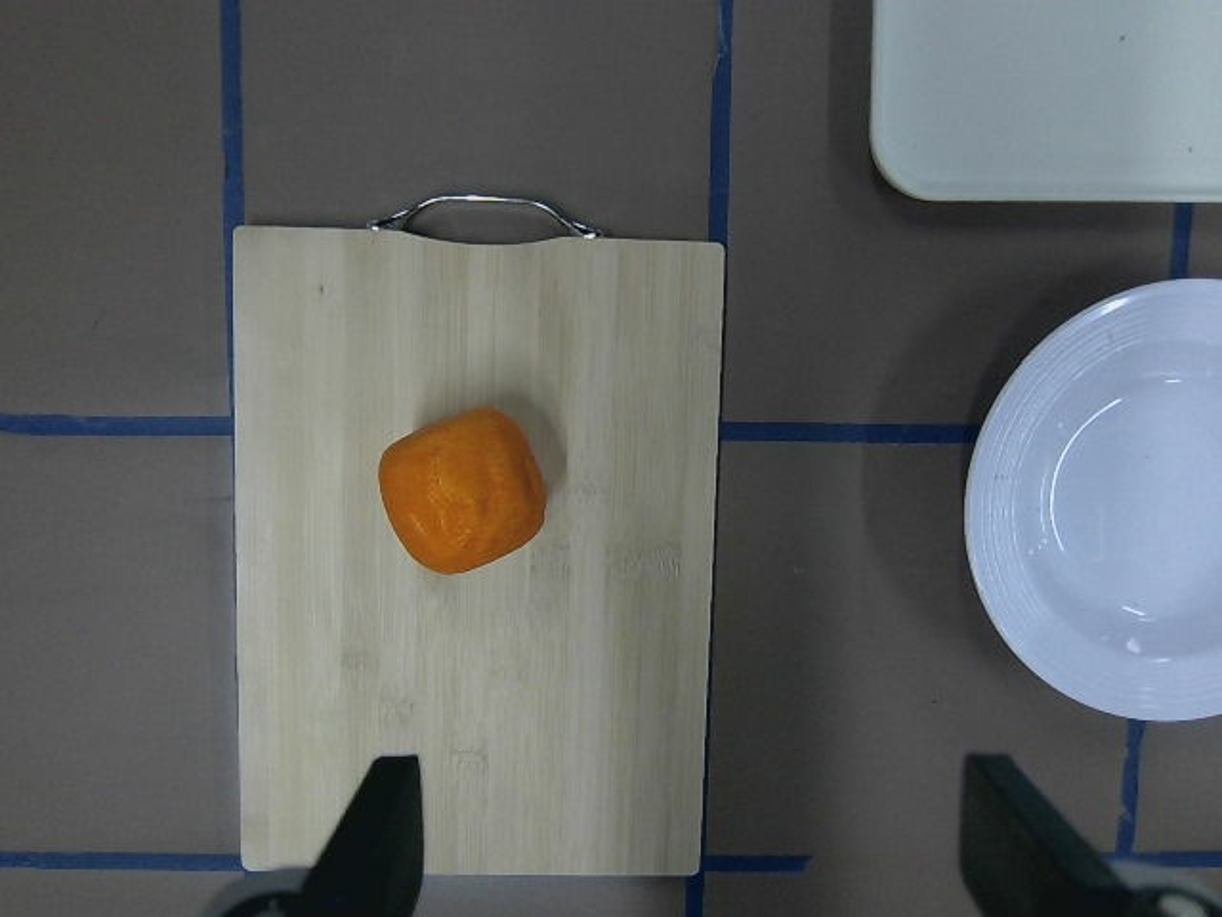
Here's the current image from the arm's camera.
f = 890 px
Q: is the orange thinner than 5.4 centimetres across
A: Nope
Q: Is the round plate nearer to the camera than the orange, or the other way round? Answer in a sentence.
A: It looks like the orange is nearer.
